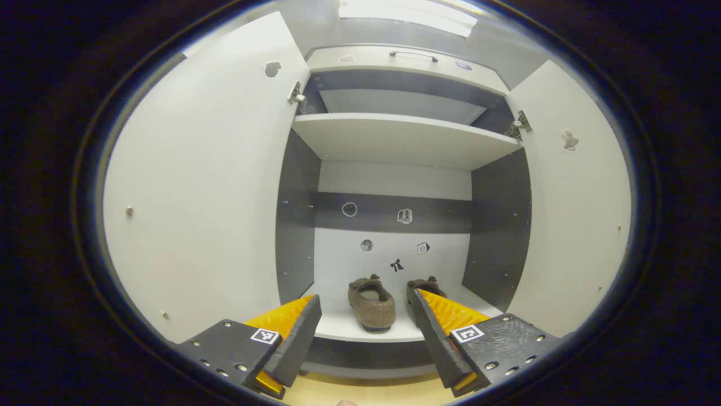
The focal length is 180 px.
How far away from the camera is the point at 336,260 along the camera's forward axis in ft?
1.605

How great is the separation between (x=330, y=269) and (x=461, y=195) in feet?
1.531

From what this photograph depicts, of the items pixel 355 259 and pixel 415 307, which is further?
pixel 355 259

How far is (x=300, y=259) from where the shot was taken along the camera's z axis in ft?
1.291

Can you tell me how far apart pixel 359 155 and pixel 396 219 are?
0.729 ft

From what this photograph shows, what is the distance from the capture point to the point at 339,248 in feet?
1.611

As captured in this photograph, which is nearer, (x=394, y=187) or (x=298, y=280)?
(x=298, y=280)

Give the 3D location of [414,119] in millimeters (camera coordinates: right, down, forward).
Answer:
(92, -162, 268)

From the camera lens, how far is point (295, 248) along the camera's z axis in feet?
1.199

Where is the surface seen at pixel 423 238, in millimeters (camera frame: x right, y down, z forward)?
(182, 114, 484)

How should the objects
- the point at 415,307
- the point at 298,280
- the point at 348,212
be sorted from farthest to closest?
the point at 348,212 > the point at 298,280 > the point at 415,307

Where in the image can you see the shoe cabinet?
(406, 138)

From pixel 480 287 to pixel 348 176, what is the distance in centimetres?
52.1

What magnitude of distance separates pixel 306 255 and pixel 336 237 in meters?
0.104

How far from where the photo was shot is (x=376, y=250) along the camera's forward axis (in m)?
0.487

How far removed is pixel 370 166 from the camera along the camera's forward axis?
50.3 cm

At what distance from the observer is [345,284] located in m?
0.477

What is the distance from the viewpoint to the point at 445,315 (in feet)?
0.301
